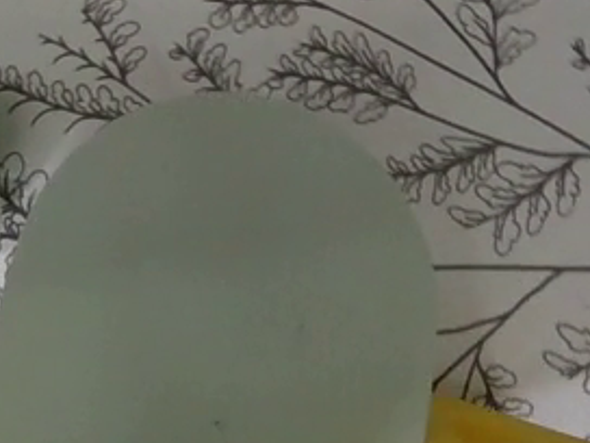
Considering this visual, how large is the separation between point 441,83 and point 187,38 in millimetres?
31

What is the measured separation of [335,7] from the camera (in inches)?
4.09

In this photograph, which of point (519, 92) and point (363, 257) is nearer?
point (363, 257)

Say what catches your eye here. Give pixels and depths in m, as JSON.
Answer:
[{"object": "green case", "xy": [196, 296], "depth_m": 0.082}]

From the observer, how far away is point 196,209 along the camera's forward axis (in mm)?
83

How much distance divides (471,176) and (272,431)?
4.2 centimetres

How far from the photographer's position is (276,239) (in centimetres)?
8.4

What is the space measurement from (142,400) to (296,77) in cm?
4.4

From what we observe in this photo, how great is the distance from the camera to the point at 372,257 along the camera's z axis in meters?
0.085

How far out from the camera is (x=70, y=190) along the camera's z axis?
83 millimetres

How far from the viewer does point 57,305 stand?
81 mm

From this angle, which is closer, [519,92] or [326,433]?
[326,433]

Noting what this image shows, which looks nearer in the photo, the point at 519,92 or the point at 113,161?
the point at 113,161

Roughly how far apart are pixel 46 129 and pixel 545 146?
6.0cm

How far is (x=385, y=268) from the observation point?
85mm

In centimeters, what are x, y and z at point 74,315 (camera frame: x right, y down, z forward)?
(-2.1, 0.9, 8.0)

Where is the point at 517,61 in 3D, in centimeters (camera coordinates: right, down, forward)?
(2.7, -2.0, 10.6)

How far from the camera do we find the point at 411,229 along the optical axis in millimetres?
86
